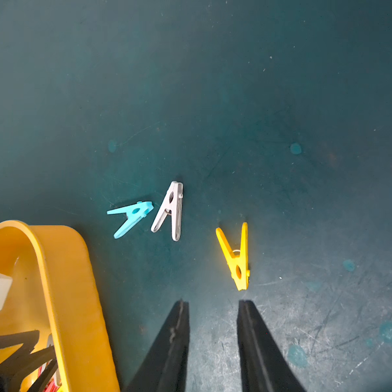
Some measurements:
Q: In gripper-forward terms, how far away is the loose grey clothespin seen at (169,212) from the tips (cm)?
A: About 14.4 cm along the axis.
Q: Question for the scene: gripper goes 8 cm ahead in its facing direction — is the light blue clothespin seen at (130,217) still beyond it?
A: yes
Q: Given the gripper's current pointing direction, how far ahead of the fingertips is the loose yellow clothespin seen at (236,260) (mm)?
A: About 101 mm, forward only.
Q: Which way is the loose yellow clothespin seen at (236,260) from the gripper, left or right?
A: Confirmed: right.
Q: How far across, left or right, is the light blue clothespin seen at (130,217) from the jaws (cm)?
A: Approximately 8.8 cm left.
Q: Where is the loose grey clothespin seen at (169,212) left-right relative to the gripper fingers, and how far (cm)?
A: 4.1 cm left or so.
